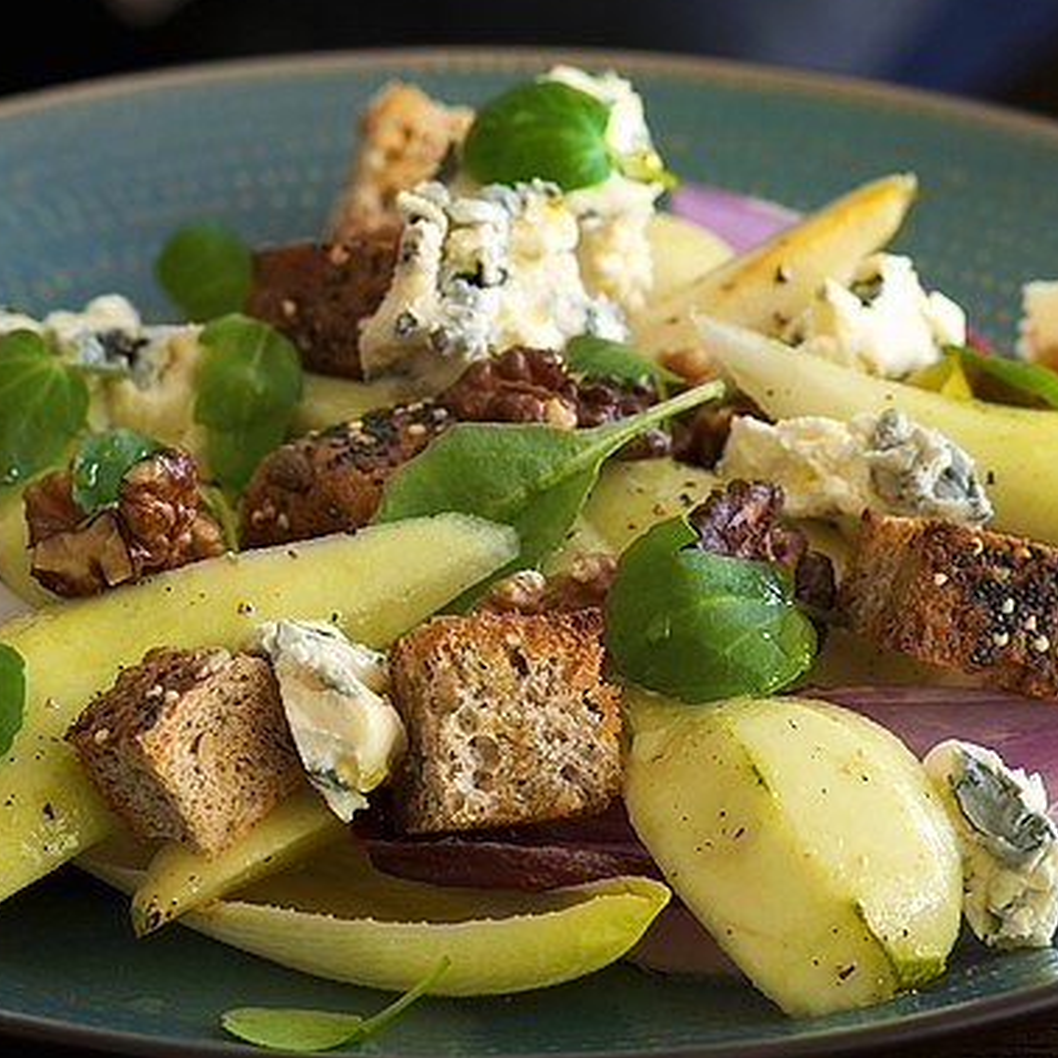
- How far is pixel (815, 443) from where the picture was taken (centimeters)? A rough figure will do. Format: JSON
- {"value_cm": 73}
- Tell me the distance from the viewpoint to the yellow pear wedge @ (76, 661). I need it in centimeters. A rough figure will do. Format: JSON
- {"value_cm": 69}
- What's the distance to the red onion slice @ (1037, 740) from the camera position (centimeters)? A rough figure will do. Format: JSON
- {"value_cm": 70}
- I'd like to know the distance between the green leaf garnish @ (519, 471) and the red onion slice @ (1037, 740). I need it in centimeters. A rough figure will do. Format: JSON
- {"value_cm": 8}
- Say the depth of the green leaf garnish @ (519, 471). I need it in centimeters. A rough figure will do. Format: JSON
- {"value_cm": 71}
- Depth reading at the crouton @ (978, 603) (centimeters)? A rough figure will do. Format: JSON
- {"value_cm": 69}
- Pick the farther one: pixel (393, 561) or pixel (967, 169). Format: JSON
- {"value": "pixel (967, 169)"}
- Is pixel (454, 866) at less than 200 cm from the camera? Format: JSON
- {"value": true}
